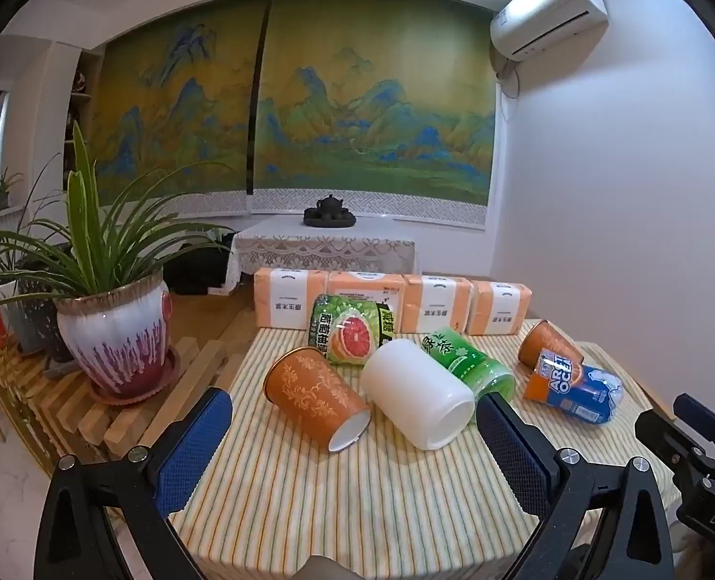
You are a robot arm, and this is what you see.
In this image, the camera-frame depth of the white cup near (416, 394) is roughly 235 mm.
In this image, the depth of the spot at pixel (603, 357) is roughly 412 mm.
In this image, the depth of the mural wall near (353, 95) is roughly 1482 mm.
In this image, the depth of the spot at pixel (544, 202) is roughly 1255 mm.
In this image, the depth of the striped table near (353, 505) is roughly 185 mm.
